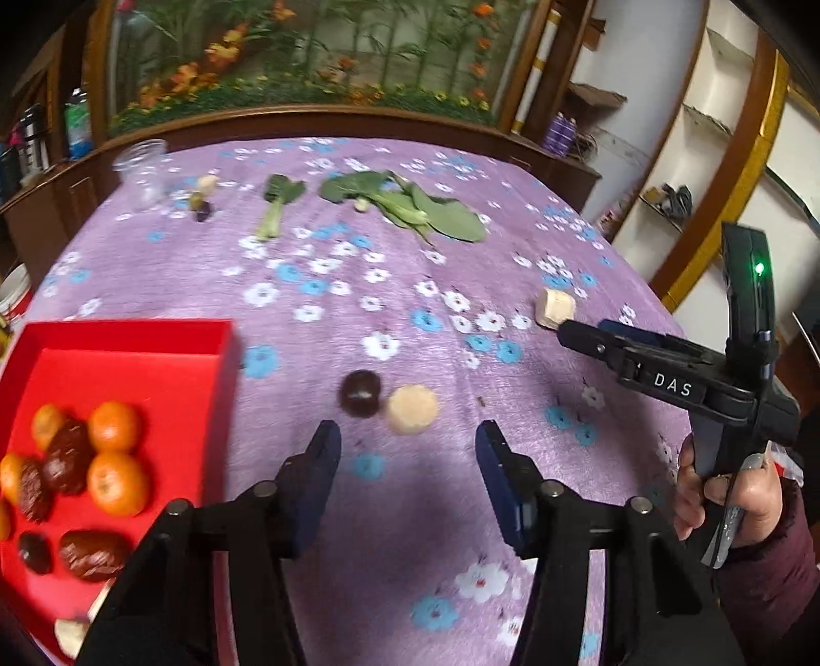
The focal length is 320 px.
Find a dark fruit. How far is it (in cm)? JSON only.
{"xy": [360, 389], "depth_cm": 17.4}
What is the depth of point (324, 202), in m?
0.342
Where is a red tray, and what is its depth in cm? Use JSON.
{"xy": [169, 368], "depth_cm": 16.7}
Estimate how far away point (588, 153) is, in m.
1.285
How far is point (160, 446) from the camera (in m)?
0.135
